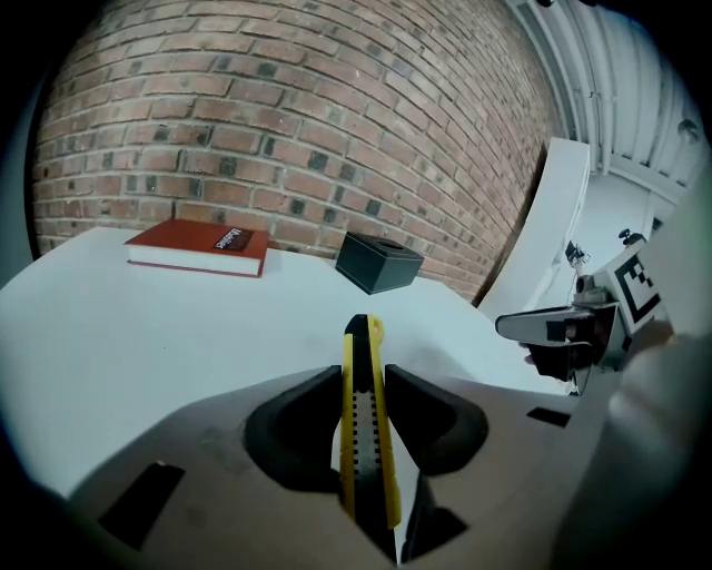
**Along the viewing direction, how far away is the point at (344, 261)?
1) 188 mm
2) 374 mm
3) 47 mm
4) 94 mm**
2)

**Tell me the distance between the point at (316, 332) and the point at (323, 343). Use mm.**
19 mm

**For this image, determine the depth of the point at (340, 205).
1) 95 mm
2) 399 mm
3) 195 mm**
2)

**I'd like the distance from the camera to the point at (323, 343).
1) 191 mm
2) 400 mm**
1)

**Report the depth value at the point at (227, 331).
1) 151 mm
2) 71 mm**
1)

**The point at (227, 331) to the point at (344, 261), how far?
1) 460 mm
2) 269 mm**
2)

